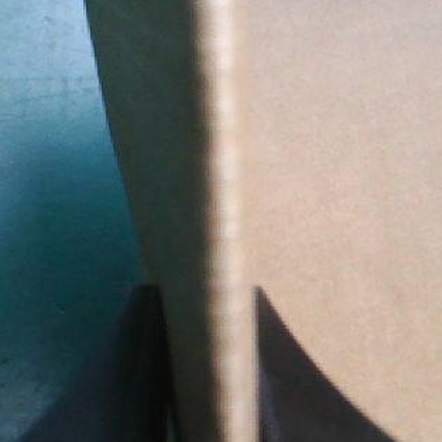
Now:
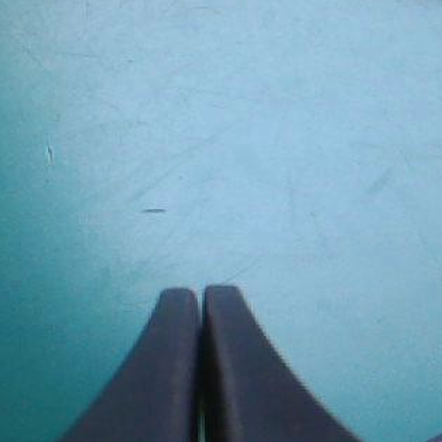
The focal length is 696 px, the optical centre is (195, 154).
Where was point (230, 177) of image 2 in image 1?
out of view
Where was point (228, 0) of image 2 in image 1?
out of view
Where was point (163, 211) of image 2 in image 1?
out of view
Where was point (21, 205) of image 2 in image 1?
out of view
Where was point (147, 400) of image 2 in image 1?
on the gripper
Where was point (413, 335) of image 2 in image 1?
out of view
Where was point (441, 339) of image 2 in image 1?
out of view
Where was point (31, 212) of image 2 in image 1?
out of view
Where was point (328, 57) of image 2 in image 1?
out of view
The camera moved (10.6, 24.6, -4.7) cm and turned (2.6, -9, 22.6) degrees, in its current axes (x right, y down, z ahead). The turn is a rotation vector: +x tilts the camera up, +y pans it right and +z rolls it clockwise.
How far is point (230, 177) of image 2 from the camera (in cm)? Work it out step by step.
In image 1: out of view, so can't triangulate
Estimated depth ~ 30.6 cm
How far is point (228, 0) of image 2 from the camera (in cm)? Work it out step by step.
In image 1: out of view, so can't triangulate
Estimated depth ~ 32.7 cm
